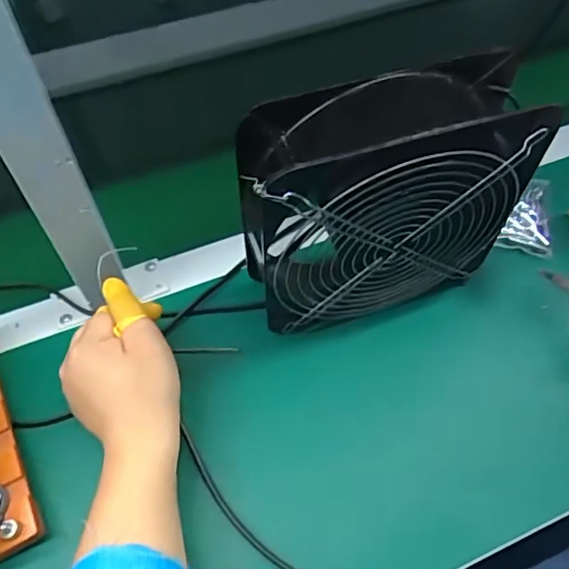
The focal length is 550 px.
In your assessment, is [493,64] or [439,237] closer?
[493,64]

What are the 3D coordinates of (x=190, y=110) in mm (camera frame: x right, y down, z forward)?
(-126, -234, 751)

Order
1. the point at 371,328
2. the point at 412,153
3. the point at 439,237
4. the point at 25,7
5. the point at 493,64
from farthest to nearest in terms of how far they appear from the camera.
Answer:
the point at 25,7
the point at 371,328
the point at 439,237
the point at 493,64
the point at 412,153

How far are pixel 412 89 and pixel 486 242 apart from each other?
151 millimetres

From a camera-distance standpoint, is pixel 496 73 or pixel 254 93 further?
pixel 254 93

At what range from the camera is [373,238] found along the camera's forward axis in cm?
38.5

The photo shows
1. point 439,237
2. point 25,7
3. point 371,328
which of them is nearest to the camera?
point 439,237

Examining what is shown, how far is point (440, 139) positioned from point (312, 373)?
231mm

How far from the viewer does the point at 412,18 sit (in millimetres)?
754

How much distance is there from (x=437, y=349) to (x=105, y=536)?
0.300 meters

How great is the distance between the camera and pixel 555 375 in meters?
0.463

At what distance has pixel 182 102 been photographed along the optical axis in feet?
2.425

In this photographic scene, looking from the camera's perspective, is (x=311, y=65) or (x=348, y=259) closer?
(x=348, y=259)

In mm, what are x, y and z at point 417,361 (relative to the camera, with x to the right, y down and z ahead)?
(116, 67, 479)

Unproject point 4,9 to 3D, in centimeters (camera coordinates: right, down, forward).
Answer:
(-14.5, -14.3, 29.2)

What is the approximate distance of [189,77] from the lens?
0.716 meters

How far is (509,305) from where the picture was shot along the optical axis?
0.494 m

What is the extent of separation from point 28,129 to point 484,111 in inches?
11.82

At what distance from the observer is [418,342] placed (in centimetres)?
48.3

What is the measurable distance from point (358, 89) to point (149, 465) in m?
0.281

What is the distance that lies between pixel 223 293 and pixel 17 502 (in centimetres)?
22.6

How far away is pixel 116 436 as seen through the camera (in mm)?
369

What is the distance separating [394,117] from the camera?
1.195 feet
